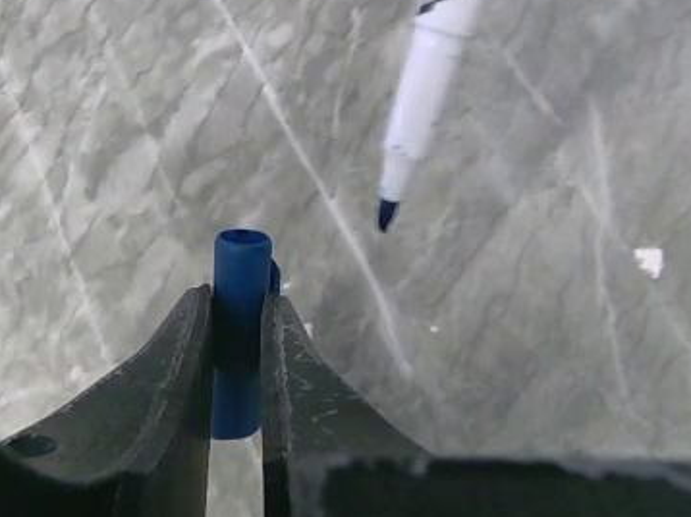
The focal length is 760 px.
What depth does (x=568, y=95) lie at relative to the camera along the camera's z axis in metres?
0.246

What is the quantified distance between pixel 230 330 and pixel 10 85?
14.1cm

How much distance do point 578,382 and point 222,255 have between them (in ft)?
0.416

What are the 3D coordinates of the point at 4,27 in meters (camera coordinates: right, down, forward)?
(-0.112, -0.076, 0.235)

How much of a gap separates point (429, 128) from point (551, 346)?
0.121 meters

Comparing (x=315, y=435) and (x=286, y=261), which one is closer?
(x=315, y=435)

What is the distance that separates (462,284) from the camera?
0.745 feet

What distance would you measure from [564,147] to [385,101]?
58mm

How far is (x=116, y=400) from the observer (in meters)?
0.090

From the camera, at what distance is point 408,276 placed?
0.226 metres

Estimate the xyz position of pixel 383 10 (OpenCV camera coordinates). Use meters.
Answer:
(0.012, -0.082, 0.248)

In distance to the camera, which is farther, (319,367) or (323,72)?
(323,72)

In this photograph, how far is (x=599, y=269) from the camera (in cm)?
23.2

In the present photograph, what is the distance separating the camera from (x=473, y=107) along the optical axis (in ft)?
0.794

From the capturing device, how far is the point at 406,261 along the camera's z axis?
0.227 meters

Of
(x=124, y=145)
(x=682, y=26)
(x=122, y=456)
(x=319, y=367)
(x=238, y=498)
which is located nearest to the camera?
(x=122, y=456)

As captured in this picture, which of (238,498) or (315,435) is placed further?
(238,498)

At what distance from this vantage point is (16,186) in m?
0.222

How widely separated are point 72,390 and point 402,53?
14.6 cm

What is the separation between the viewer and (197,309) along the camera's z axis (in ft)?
0.428

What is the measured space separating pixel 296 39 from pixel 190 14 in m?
0.036

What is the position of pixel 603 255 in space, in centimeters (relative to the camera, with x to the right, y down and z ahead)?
(7.6, -0.1, 23.3)

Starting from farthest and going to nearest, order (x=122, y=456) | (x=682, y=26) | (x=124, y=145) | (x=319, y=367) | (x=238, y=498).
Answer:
(x=682, y=26) → (x=124, y=145) → (x=238, y=498) → (x=319, y=367) → (x=122, y=456)
